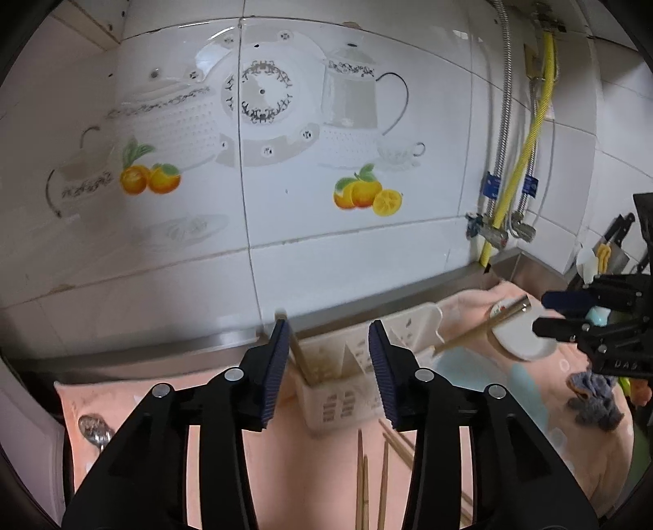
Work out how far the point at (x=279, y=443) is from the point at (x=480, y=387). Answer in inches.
13.0
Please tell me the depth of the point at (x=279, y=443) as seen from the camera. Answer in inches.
10.5
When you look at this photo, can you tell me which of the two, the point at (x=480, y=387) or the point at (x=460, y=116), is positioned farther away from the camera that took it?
point at (x=480, y=387)
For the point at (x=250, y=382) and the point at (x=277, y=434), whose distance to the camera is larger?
point at (x=277, y=434)
